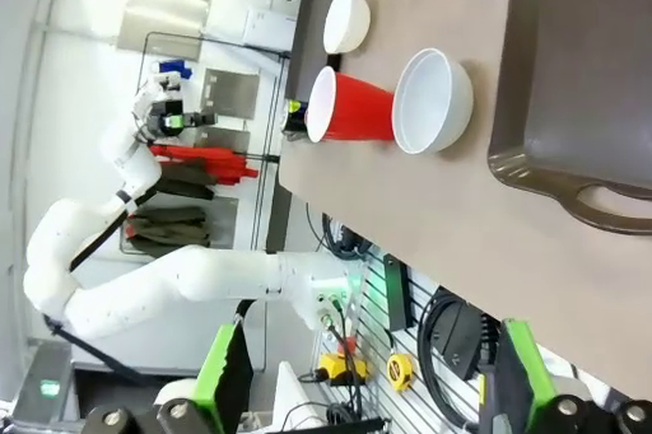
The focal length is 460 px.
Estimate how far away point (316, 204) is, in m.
0.87
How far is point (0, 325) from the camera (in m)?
2.99
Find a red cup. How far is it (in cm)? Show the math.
Location: (350, 108)
Edges: (349, 77), (349, 139)
Apparent size = 139 - 77 = 62 px
Actual size ≈ 7.8 cm
Distance = focal length · actual size / apparent size = 460 · 7.8 / 62 = 57.9 cm
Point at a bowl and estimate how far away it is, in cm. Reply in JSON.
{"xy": [418, 108], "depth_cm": 52.5}
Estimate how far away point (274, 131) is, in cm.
437.2
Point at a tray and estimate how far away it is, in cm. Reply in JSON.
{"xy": [633, 75], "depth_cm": 28.6}
